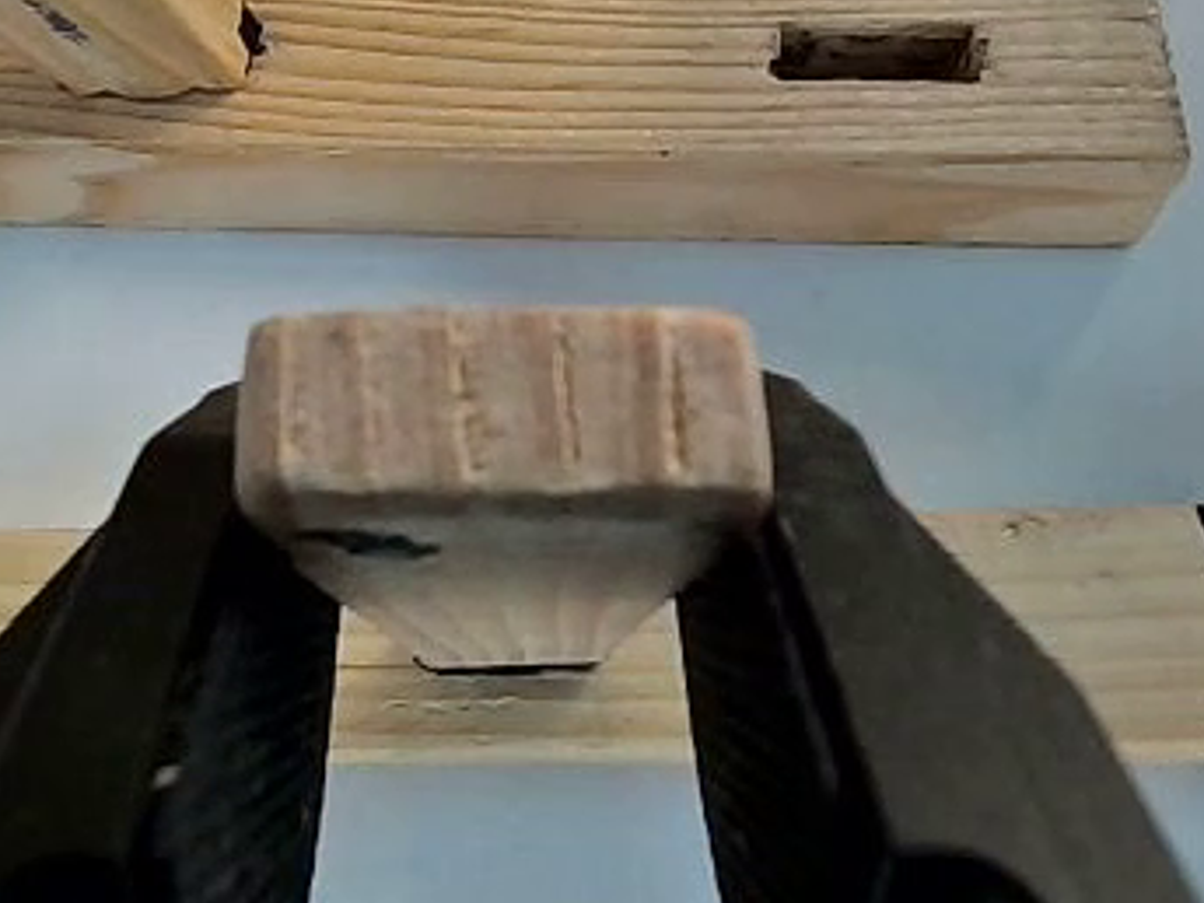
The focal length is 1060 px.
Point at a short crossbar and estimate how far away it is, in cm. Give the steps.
Position in the image: (505, 421)
Opposite edges: (239, 494), (771, 480)
Size in pixels = √((771 - 239)² + (494 - 480)²) = 532 px
Physical size ≈ 3.3 cm
Distance from the camera = focal length · physical size / size in pixels = 1060 · 3.3 / 532 = 6.6 cm
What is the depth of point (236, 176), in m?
0.187
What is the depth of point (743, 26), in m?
0.187
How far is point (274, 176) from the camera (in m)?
0.187
